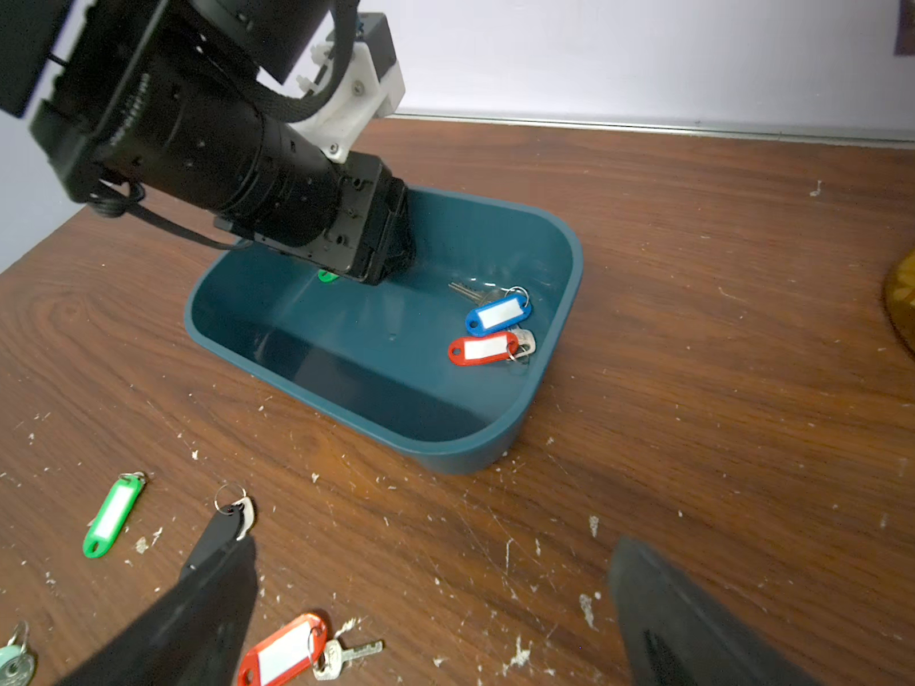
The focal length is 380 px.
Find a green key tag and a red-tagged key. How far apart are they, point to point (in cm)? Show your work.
Green key tag: at (116, 508), depth ≈ 26.8 cm
Red-tagged key: at (470, 351), depth ≈ 27.2 cm
Gap across the image ≈ 26.9 cm
Depth gap = 27.2 - 26.8 = 0.4 cm
Straight-line distance = √(gap across the image² + depth gap²) = √(26.9² + 0.4²) = 26.9 cm
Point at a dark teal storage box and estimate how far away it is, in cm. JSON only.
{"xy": [345, 344], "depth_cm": 30.9}
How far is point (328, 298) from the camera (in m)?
0.342
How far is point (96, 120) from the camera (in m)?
0.135
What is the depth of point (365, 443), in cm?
26.0
